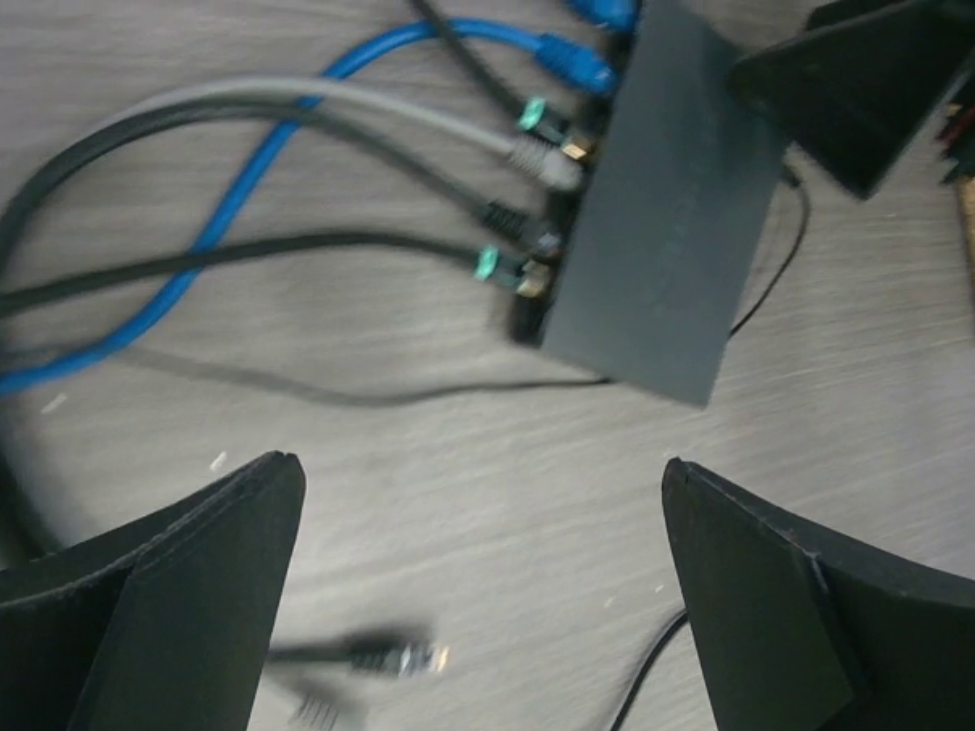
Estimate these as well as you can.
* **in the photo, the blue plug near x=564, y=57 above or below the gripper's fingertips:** above
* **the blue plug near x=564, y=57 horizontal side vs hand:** right
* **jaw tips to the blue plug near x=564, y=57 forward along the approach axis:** 18 centimetres
